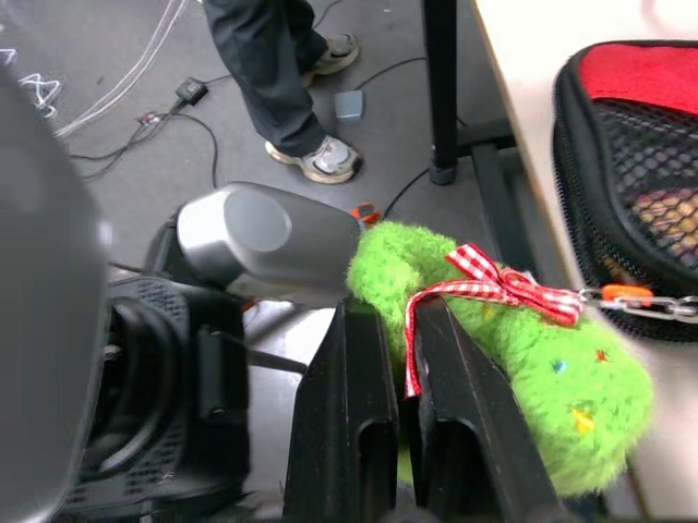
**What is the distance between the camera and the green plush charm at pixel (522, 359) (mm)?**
86mm.

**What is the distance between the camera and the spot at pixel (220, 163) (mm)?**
1243mm.

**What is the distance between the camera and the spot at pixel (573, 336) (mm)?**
87mm.

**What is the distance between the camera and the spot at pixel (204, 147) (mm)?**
1280mm.

